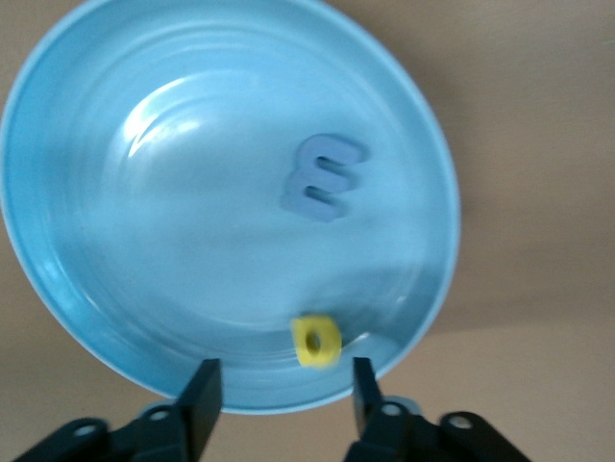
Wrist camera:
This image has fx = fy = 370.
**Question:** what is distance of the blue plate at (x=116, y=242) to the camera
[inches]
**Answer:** 7.3

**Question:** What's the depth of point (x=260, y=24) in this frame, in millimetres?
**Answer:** 138

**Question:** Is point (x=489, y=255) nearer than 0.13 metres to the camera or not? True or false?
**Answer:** false

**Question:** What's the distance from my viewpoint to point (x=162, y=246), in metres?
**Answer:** 0.185

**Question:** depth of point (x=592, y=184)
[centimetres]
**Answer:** 16.2

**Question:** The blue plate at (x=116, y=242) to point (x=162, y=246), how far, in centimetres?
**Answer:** 2.3

